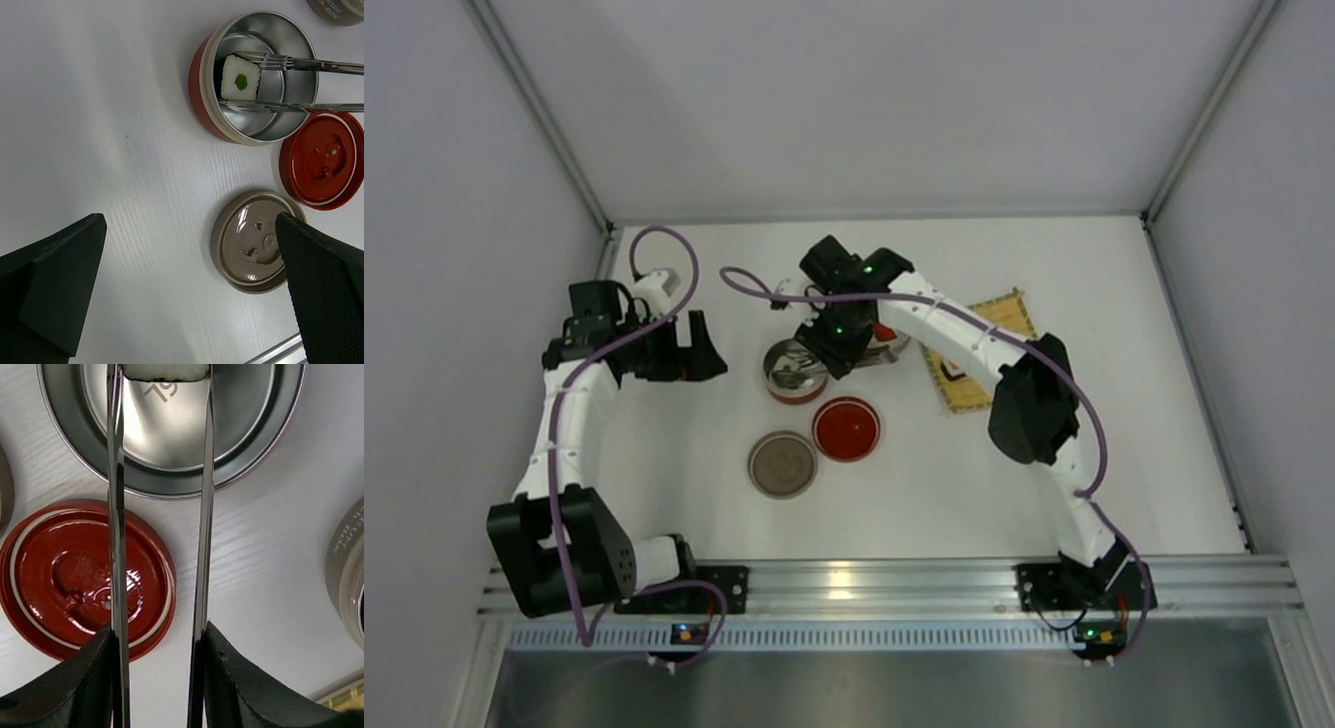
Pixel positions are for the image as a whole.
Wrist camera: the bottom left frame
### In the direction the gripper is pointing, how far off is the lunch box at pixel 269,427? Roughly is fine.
81 mm

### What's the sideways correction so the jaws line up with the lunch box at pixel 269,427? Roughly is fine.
right by 50 mm

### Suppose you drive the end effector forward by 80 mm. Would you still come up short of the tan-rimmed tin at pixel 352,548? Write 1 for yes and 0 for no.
0

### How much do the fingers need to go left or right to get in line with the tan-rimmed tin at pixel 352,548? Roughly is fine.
right by 100 mm

